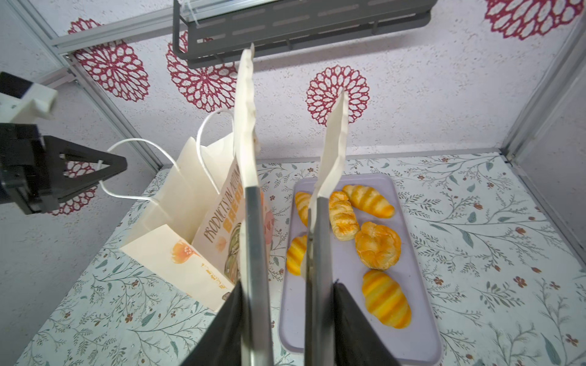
What is the depth value of the fake bread @ (377, 244)? 402 millimeters
Estimate, in the real 3D scene, the distance from the fake bread @ (377, 244) to pixel (68, 88). 923 millimeters
what's the gap in depth from pixel (485, 201) to pixel (68, 88) 136 millimeters
Pixel (169, 191) is less than 640 millimeters from camera, true? Yes
Which one is less deep in the scene, pixel (504, 57) or pixel (177, 236)? Pixel (177, 236)
I need to know which of pixel (340, 285) and pixel (474, 15) is farther from the camera. Pixel (474, 15)
